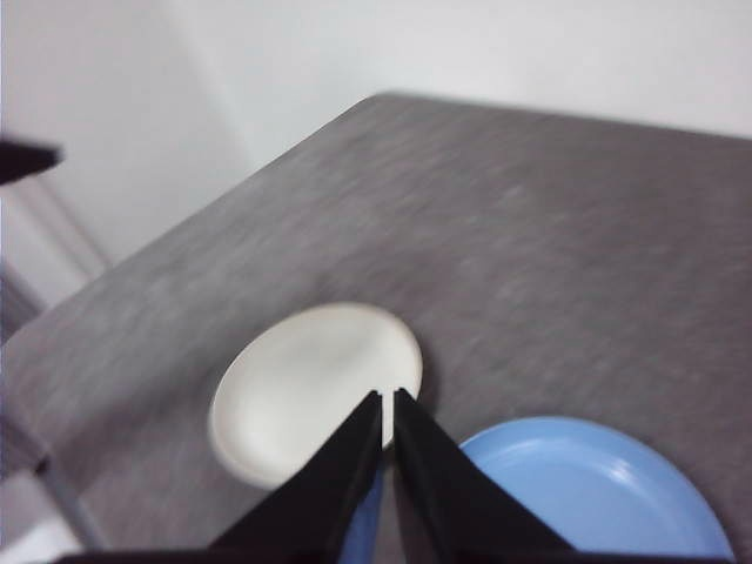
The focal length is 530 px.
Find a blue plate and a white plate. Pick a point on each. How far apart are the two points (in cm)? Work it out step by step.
Blue plate: at (604, 490), depth: about 37.8 cm
White plate: at (294, 384), depth: about 51.9 cm
Difference in the image plane: about 24.9 cm
Depth difference = 51.9 - 37.8 = 14.1 cm
Total distance = sqrt(difference in the image plane^2 + depth difference^2) = sqrt(24.9^2 + 14.1^2) = 28.6 cm
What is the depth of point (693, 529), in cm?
34.0
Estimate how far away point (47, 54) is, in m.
1.12
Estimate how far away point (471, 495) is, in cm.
7.8
